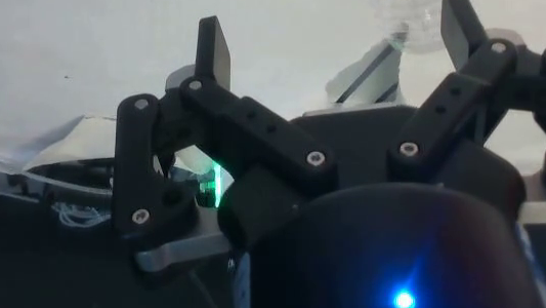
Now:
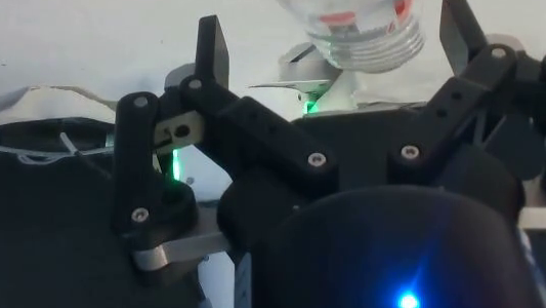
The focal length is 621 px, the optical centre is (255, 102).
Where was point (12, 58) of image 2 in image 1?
[75, 66]
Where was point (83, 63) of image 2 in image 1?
[139, 81]
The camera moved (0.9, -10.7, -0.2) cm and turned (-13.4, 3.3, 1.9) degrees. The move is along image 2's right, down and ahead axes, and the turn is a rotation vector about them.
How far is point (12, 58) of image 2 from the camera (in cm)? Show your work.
In image 1: (75, 66)
Lens distortion: small
Without the rotation = (75, 66) rotated by (13.4, -3.3, -1.9) degrees = (23, -80)
Disparity in y = -80 - 58 = -138 px
Pixels from centre = -80 - 102 = -182 px
Depth = (focal length × move down - pixels from centre × move ahead) / disparity = (621 × (-10.7) - (-182) × (-0.2)) / (-138) = (-6644.7 - 36.4) / (-138) = -6681.1 / (-138) = 48.4 cm
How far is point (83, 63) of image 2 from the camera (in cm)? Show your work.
In image 1: (139, 81)
Lens distortion: small
Without the rotation = (139, 81) rotated by (13.4, -3.3, -1.9) degrees = (93, -65)
Disparity in y = -65 - 63 = -128 px
Pixels from centre = -65 - 102 = -167 px
Depth = (focal length × move down - pixels from centre × move ahead) / disparity = (621 × (-10.7) - (-167) × (-0.2)) / (-128) = (-6644.7 - 33.4) / (-128) = -6678.1 / (-128) = 52.2 cm
